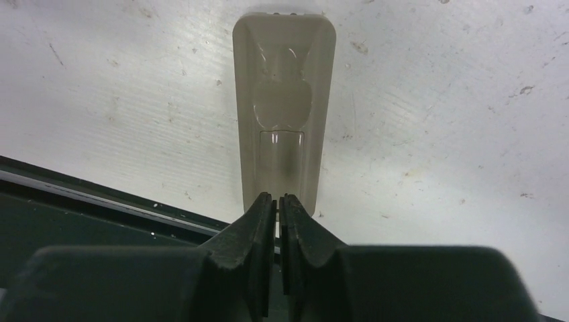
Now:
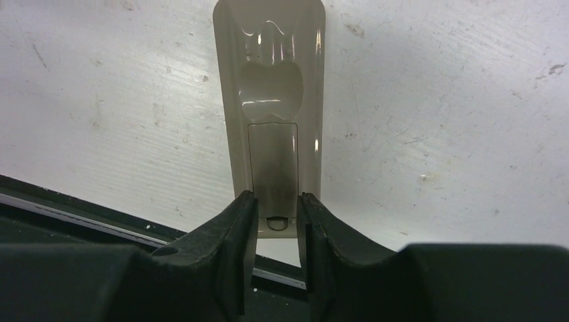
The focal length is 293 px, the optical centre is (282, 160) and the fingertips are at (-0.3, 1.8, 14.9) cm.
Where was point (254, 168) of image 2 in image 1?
[263, 166]
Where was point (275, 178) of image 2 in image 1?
[281, 175]
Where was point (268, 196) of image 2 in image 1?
[274, 189]
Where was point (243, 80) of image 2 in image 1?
[259, 93]
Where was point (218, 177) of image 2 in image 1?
[226, 168]
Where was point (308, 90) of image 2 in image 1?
[315, 104]
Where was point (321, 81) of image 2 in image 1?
[327, 95]
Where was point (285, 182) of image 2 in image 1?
[290, 178]
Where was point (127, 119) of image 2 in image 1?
[142, 115]
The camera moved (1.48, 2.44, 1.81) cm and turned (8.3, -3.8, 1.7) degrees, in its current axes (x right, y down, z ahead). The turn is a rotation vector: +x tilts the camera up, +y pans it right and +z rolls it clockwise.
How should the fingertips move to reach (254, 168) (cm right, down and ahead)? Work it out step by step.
In image 1: (263, 166)
Lens distortion: small
With the camera's turn undone = (263, 166) rotated by (-8.3, 3.8, -1.7) degrees = (283, 209)
Shift in y = 209 - 168 = 41 px
Pixels from centre = 209 - 160 = 49 px
Depth = (focal length · move down - pixels from centre · move ahead) / shift = (293 · 2.44 - 49 · 1.81) / 41 = (714.92 - 88.69) / 41 = 626.23 / 41 = 15.3 cm
Right of the camera = (x - centre x) · depth / focal length = (254 - 282) · 15.3 / 293 = -1.5 cm
Down from the camera = (y - centre y) · depth / focal length = (168 - 160) · 15.3 / 293 = 0.4 cm
From the fingertips = (right, down, depth) - fingertips = (-1.5, 0.4, 15.3) - (-0.3, 1.8, 14.9) = (-1.2, -1.4, 0.4) cm
Between the fingers? maybe
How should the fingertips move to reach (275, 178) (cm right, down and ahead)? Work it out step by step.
In image 1: (281, 175)
Lens distortion: small
With the camera's turn undone = (281, 175) rotated by (-8.3, 3.8, -1.7) degrees = (302, 218)
Shift in y = 218 - 178 = 40 px
Pixels from centre = 218 - 160 = 58 px
Depth = (focal length · move down - pixels from centre · move ahead) / shift = (293 · 2.44 - 58 · 1.81) / 40 = (714.92 - 104.98) / 40 = 609.94 / 40 = 15.2 cm
Right of the camera = (x - centre x) · depth / focal length = (275 - 282) · 15.2 / 293 = -0.4 cm
Down from the camera = (y - centre y) · depth / focal length = (178 - 160) · 15.2 / 293 = 0.9 cm
From the fingertips = (right, down, depth) - fingertips = (-0.4, 0.9, 15.2) - (-0.3, 1.8, 14.9) = (-0.1, -0.9, 0.3) cm
Between the fingers? maybe
